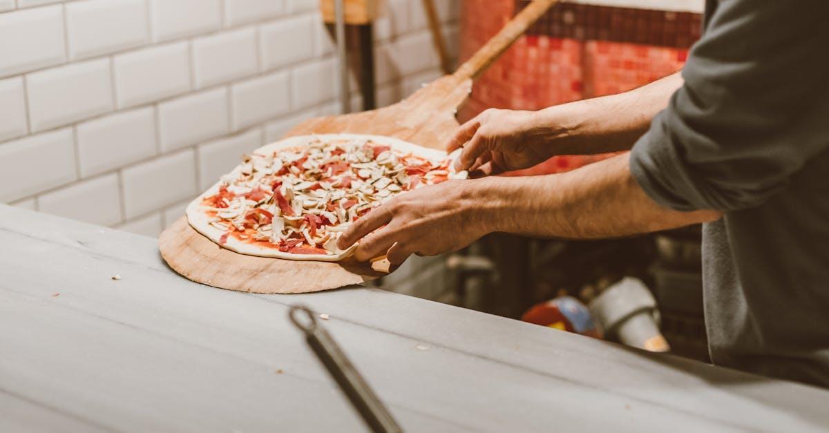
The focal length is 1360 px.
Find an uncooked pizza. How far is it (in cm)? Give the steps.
Pixel: (311, 192)
Opposite edges: (194, 226), (450, 157)
Apparent span = √((450 - 194)² + (226 - 157)²) = 265 px
Actual span ≈ 31.0 cm
Distance from the camera = focal length · actual span / apparent span = 1360 · 31.0 / 265 = 159.1 cm
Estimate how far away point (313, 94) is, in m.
2.174
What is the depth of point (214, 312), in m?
1.336
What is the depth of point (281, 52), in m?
2.073
